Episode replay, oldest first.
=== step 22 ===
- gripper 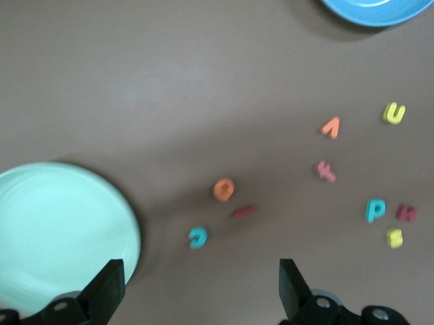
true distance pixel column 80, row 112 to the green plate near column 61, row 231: 151 millimeters.
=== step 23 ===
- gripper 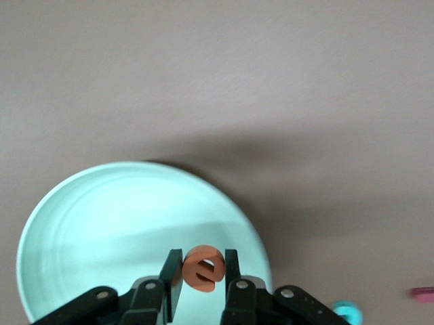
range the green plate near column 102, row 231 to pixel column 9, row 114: 120 millimeters.
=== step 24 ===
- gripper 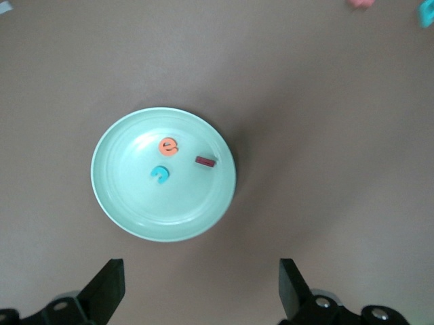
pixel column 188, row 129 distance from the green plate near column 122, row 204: 147 millimeters.
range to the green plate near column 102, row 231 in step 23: 216 millimeters.
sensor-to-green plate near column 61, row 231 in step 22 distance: 329 millimeters.
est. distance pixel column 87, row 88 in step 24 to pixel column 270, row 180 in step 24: 291 millimeters.
